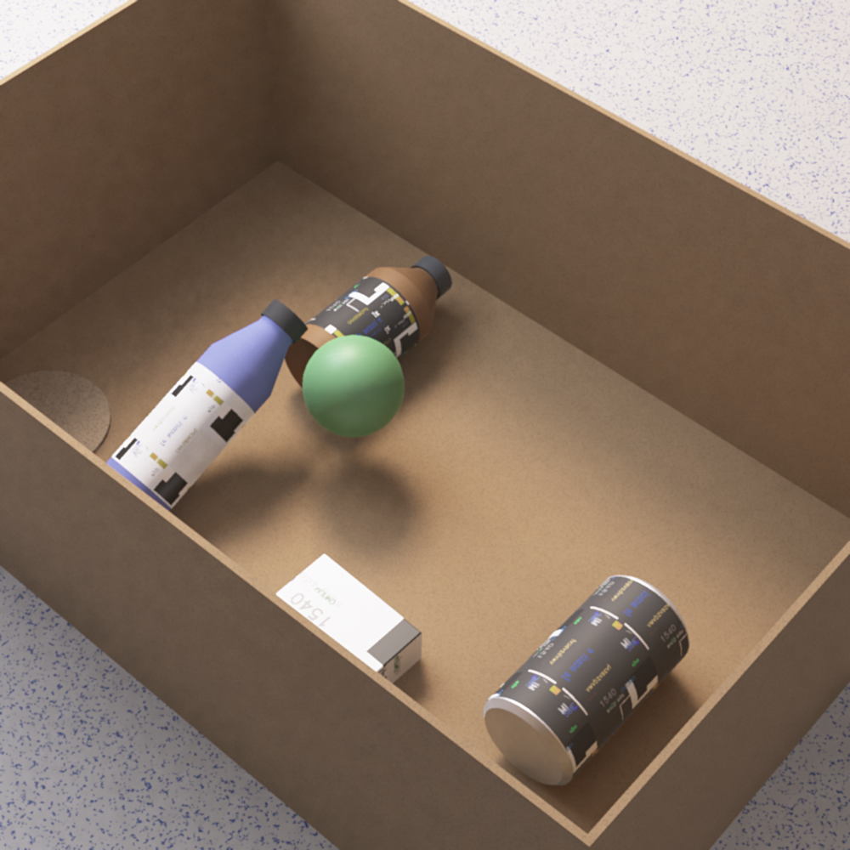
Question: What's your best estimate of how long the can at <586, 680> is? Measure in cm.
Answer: about 13.4 cm

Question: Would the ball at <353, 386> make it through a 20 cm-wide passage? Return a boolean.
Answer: true

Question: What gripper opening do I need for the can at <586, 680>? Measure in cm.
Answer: about 6.5 cm

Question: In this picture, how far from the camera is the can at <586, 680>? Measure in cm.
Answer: about 100.3 cm

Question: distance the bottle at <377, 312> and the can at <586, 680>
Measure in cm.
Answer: about 32.1 cm

